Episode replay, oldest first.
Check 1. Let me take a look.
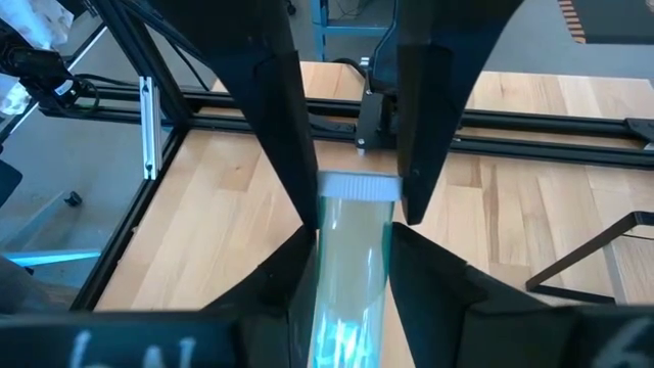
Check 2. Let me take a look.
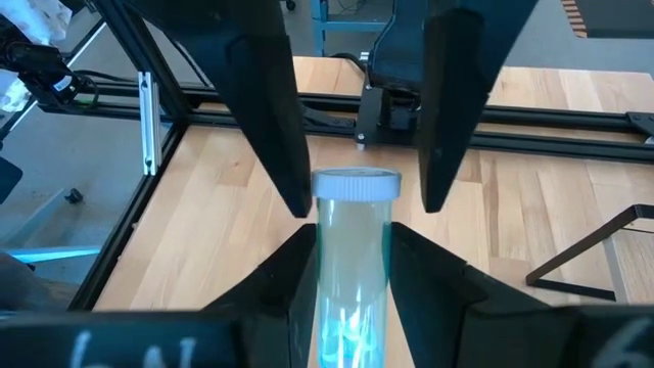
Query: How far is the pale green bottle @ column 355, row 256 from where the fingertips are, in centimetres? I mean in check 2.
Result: 1.6 centimeters
